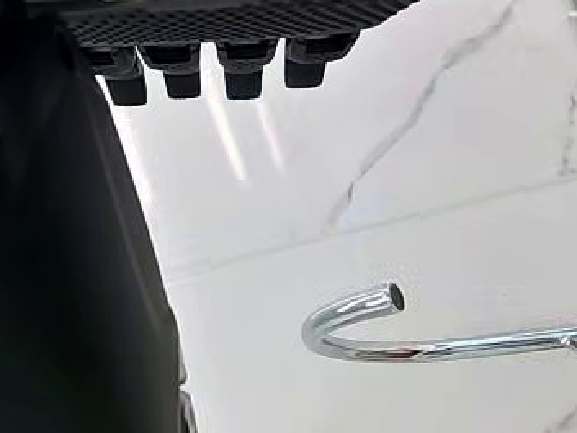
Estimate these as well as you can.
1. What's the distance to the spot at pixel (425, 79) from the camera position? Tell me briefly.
I'd say 0.564 metres.
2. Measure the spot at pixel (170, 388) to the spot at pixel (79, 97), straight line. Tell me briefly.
The distance is about 0.046 metres.
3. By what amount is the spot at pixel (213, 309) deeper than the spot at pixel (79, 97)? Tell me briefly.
Looks like 0.649 metres.
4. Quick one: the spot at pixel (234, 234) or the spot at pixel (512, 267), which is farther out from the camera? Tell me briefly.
The spot at pixel (234, 234) lies farther out.
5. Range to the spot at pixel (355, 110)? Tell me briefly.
It's roughly 0.592 metres from the lens.
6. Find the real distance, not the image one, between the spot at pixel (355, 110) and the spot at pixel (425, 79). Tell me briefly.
Straight line: 0.083 metres.
